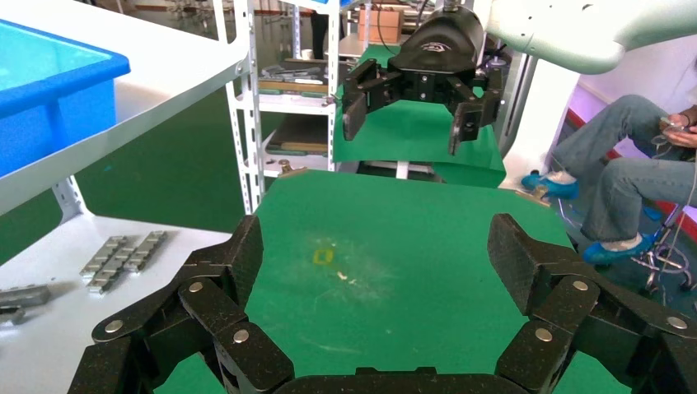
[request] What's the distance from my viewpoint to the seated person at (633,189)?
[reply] 147 cm
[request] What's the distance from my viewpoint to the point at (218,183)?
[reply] 221 cm
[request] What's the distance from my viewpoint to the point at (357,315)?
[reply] 50 cm
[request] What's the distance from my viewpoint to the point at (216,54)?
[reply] 57 cm
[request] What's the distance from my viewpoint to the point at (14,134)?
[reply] 27 cm
